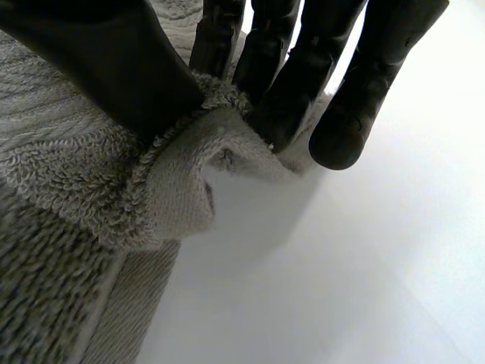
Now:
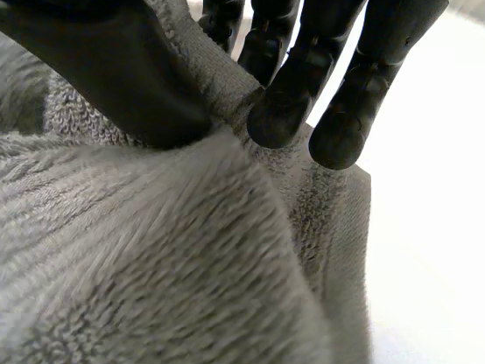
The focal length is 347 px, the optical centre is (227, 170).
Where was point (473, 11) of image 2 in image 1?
out of view
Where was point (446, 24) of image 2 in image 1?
out of view
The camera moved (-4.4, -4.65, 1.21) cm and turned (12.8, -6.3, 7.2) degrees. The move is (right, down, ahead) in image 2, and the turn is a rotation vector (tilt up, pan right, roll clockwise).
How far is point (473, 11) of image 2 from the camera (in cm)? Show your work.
Match in image 1: out of view, so can't triangulate
Estimated depth: about 53.5 cm
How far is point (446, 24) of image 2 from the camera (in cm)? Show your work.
Match in image 1: out of view, so can't triangulate
Estimated depth: about 52.6 cm
